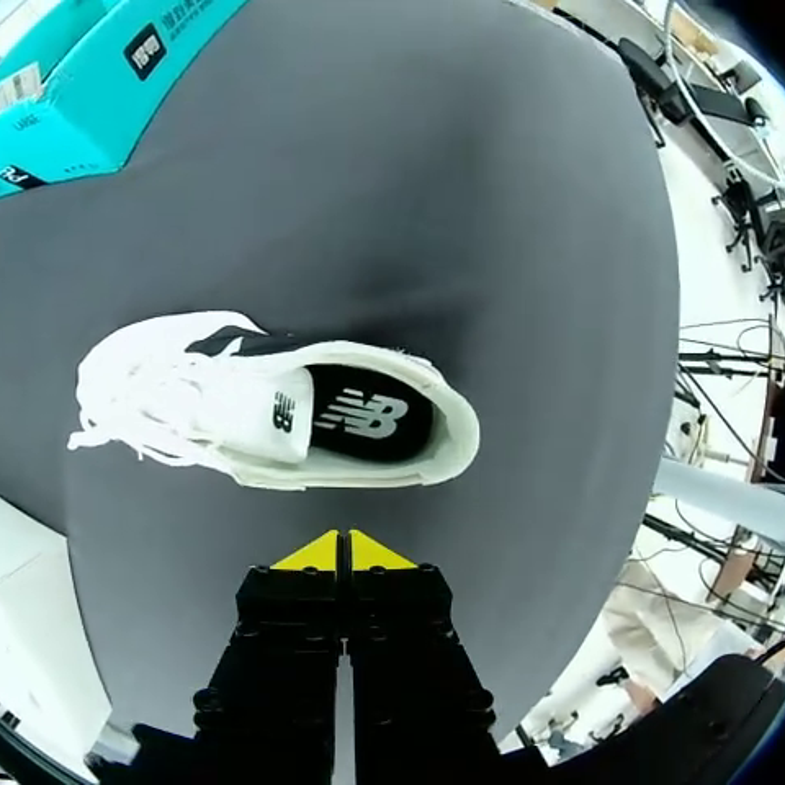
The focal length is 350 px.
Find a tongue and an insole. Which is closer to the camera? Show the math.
Tongue: pixel (259, 417), depth ≈ 18.5 cm
Insole: pixel (372, 417), depth ≈ 23.5 cm
Compare the depths: 18.5 < 23.5
Closer: tongue
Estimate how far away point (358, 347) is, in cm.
18.6
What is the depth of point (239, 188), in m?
0.251
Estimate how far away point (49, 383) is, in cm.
25.6
